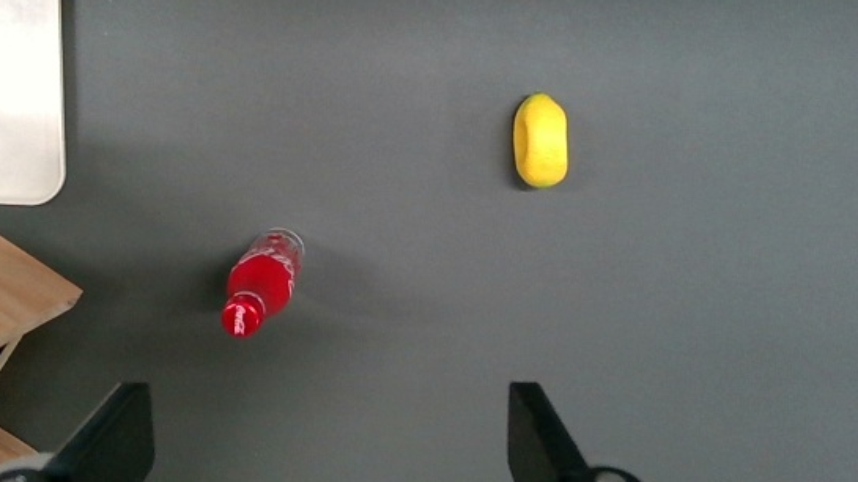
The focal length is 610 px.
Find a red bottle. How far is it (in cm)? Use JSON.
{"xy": [262, 279], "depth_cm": 46.7}
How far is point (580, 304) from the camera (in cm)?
61.3
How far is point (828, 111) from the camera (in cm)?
58.7
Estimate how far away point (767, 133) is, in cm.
59.0
